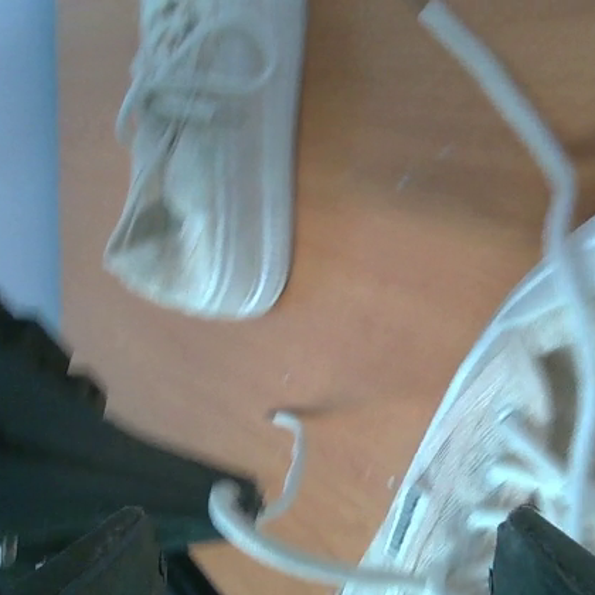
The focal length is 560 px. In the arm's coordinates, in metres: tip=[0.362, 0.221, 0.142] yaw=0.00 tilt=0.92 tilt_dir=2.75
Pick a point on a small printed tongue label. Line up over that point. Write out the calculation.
Small printed tongue label: pixel (414, 502)
Where the gripper would land: (562, 442)
Gap right in the image: about -0.045 m
Gap up in the image: about -0.031 m
Image right, in the arm's axes = (cos(yaw), sin(yaw)) = (cos(0.00), sin(0.00)) = (1.000, 0.000)
Image up, in the arm's axes = (-sin(yaw), cos(yaw)) = (0.000, 1.000)
Move = gap right * image right + gap up * image up = -0.045 * (1.000, 0.000) + (-0.031) * (0.000, 1.000) = (-0.045, -0.031) m
Goal = tip + move = (0.362, 0.221) + (-0.045, -0.031) = (0.317, 0.190) m
Distance to move = sqrt((-0.045)^2 + (-0.031)^2) = 0.055 m
Lined up to begin with (within 0.02 m)? 0.055 >= 0.02, so no
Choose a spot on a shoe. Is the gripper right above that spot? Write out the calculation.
Shoe: pixel (200, 240)
Where the gripper would land: (562, 442)
Gap right in the image: about -0.196 m
Gap up in the image: about 0.057 m
Image right, in the arm's axes = (cos(yaw), sin(yaw)) = (cos(0.00), sin(0.00)) = (1.000, 0.000)
Image up, in the arm's axes = (-sin(yaw), cos(yaw)) = (0.000, 1.000)
Move = gap right * image right + gap up * image up = -0.196 * (1.000, 0.000) + 0.057 * (0.000, 1.000) = (-0.196, 0.057) m
Goal = tip + move = (0.362, 0.221) + (-0.196, 0.057) = (0.166, 0.278) m
Distance to move = sqrt((-0.196)^2 + 0.057^2) = 0.204 m
Lined up (within 0.02 m)? 0.204 >= 0.02, so no
